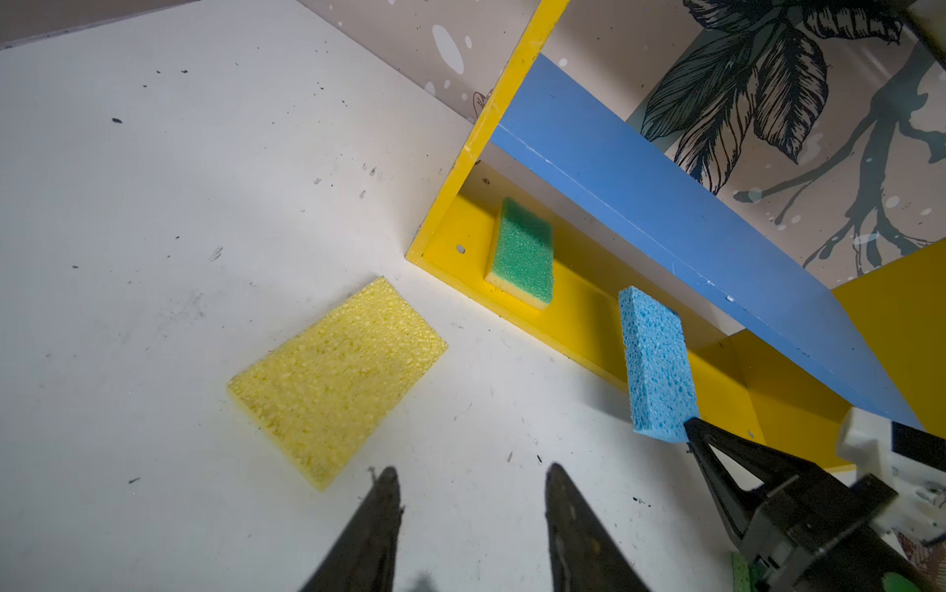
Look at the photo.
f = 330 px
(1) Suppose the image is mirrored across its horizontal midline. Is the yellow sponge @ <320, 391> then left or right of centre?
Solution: left
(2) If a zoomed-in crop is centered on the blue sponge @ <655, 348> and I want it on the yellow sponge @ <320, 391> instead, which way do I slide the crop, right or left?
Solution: left
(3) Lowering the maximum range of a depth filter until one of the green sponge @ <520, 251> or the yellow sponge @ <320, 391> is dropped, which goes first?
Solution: the green sponge
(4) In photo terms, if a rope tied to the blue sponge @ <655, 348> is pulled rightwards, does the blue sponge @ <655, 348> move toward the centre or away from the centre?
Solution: away from the centre
